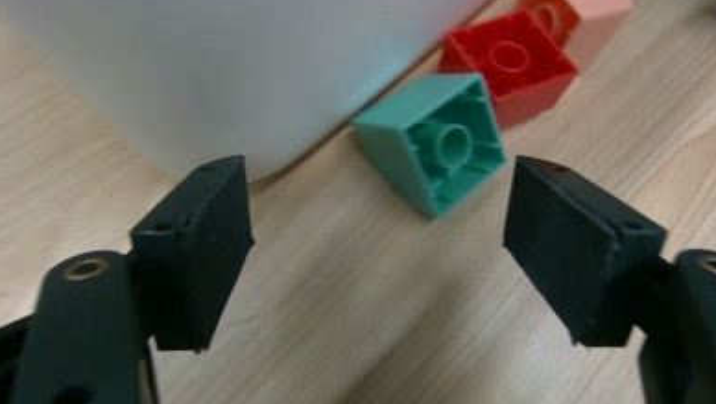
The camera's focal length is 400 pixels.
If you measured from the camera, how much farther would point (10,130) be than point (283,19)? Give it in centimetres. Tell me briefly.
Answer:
Something like 6 centimeters.
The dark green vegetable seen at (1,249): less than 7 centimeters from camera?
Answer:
No dark green vegetable in view, so I can't say.
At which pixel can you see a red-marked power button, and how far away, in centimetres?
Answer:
I don't see a red-marked power button.
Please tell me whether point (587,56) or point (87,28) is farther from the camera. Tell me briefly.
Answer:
Point (587,56) is further away.
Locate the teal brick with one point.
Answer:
(436,142)
